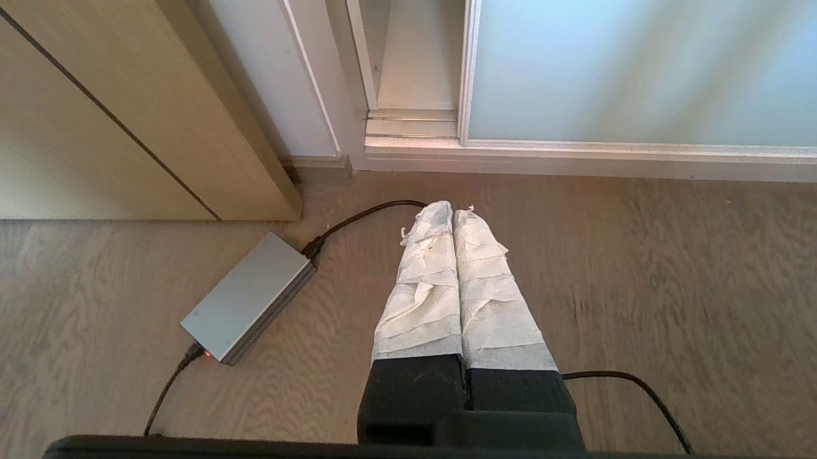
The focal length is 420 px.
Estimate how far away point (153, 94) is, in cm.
47.8
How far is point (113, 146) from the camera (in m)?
0.572
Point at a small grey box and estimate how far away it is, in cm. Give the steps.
Position in the image: (228, 320)
Edges: (203, 347), (294, 250)
Size in pixels = sqrt((294 - 203)**2 + (347 - 250)**2) = 133 px
Physical size ~ 20.6 cm
Depth = focal length * physical size / size in pixels = 420 * 20.6 / 133 = 65.1 cm
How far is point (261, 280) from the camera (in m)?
0.701
